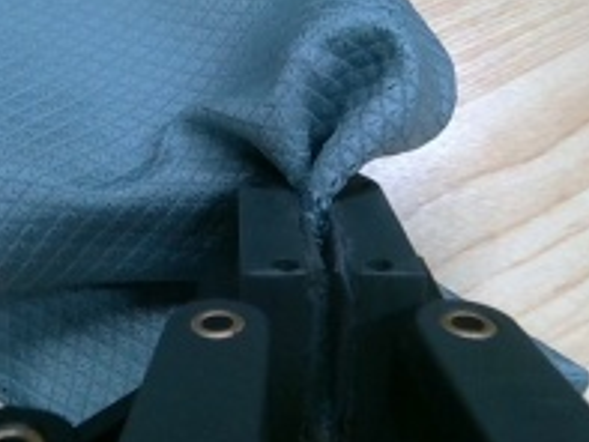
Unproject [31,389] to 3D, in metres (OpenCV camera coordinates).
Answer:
(-0.038, 0.025, 0.093)

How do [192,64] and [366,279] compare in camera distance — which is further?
[192,64]

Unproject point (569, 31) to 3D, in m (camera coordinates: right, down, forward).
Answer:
(0.072, -0.050, 0.173)

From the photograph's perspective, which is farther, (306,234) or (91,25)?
(91,25)

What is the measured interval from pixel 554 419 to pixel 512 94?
0.116m

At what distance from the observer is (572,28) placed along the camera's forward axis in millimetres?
174

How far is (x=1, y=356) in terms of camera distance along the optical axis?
0.094 meters

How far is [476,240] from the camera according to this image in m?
0.139

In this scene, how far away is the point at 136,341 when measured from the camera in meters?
0.099

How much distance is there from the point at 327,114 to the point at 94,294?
0.154 ft

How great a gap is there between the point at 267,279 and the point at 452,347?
22 mm

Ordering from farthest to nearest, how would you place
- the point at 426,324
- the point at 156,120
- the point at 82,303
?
the point at 156,120 > the point at 82,303 > the point at 426,324

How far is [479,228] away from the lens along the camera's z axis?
0.141 m

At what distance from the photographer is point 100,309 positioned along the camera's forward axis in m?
0.100

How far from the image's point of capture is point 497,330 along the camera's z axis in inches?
2.85

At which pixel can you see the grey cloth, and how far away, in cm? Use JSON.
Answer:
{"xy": [70, 109], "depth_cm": 12.2}

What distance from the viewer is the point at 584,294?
13.7cm

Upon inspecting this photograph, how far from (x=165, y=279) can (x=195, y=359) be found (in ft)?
0.132
